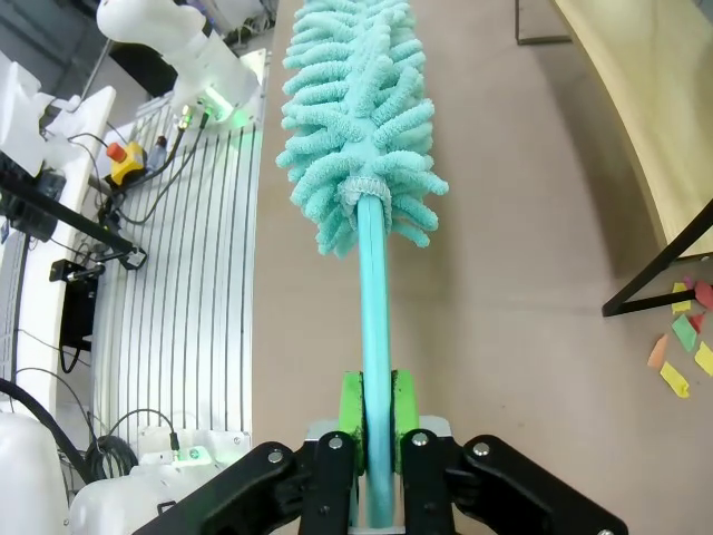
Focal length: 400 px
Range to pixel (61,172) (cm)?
77.8 cm
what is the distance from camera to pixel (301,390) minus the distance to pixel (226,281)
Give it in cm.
-24.2 cm
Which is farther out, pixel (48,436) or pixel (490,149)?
pixel (490,149)
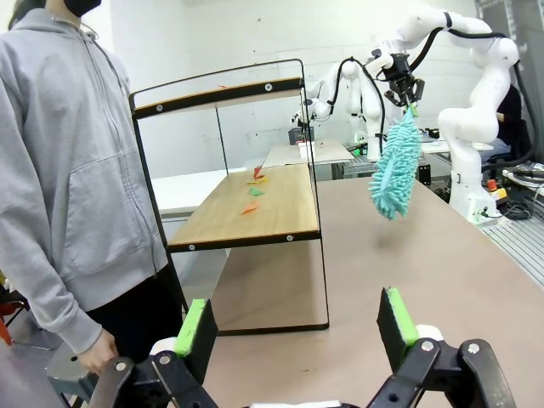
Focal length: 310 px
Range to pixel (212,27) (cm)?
321.4 cm
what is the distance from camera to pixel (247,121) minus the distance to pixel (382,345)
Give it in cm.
320.9 cm
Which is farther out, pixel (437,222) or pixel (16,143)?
pixel (437,222)
